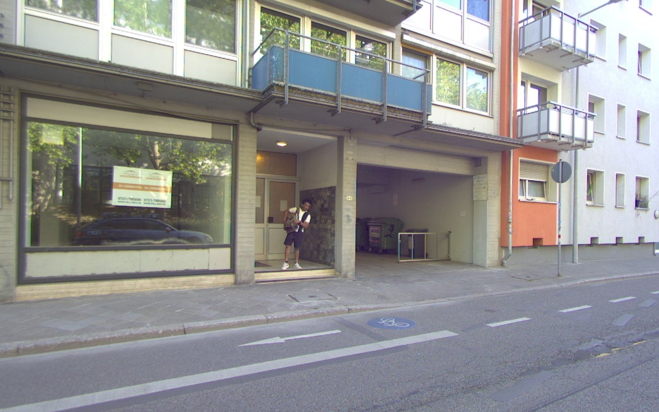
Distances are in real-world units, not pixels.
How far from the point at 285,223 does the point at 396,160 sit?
3.85 m

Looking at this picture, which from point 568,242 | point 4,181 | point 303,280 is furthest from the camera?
point 568,242

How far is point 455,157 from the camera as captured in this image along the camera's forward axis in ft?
39.9

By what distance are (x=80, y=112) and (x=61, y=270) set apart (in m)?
2.69

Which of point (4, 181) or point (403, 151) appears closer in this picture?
point (4, 181)

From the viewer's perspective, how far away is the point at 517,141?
37.1 feet

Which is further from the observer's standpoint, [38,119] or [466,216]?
[466,216]

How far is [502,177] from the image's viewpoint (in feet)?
39.9

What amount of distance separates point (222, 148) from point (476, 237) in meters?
8.21

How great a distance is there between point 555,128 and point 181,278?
11.2m

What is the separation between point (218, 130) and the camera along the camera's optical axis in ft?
26.8

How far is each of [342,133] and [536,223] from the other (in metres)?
7.92

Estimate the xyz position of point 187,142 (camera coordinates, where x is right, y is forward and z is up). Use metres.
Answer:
(-3.05, 8.43, 1.31)

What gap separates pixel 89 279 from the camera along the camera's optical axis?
7.00 meters

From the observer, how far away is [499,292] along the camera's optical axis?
8.26m

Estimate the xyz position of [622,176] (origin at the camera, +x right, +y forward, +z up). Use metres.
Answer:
(12.23, 15.77, 1.18)

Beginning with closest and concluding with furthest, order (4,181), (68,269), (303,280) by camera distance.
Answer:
(4,181), (68,269), (303,280)

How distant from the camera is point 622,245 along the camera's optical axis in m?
16.1

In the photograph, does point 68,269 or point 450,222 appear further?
point 450,222

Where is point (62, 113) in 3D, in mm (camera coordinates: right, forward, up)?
(-4647, 6890, 1540)

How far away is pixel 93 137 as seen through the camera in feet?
27.0

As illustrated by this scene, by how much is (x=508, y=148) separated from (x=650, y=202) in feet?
33.4

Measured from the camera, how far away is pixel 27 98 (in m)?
6.66
